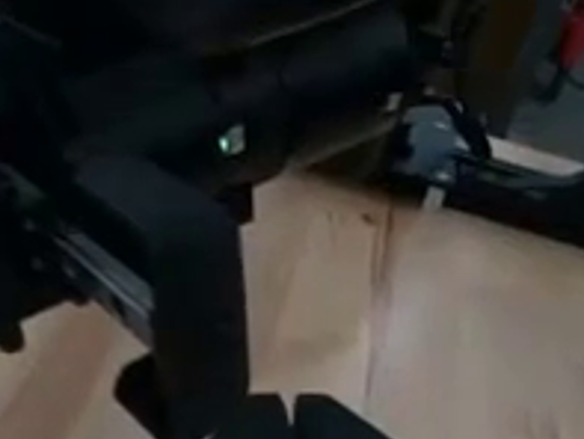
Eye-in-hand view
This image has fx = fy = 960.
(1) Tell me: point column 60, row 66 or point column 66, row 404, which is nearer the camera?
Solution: Point column 60, row 66
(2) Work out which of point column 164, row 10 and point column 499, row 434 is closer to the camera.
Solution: Point column 164, row 10
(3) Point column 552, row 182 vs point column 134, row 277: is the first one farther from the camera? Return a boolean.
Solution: True
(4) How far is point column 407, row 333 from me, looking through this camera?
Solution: 50.5 cm
